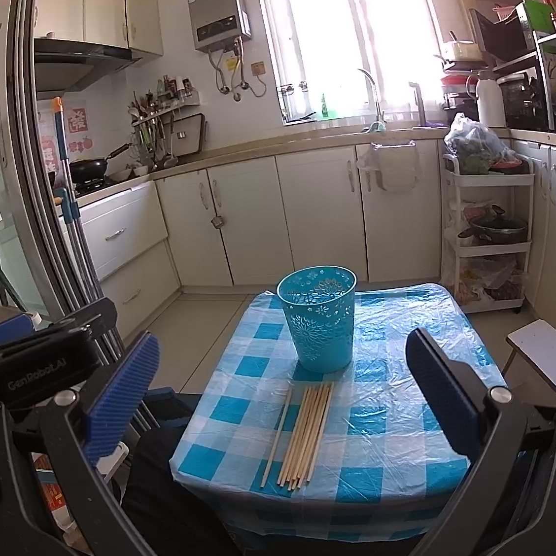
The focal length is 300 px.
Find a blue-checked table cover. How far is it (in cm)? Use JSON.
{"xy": [388, 469], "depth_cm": 29.5}
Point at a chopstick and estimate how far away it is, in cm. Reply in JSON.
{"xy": [289, 387], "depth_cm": 48.6}
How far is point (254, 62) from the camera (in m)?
1.680
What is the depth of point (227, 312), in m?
1.574
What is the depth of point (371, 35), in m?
1.485
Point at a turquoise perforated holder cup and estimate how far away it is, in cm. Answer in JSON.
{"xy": [317, 335], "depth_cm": 46.5}
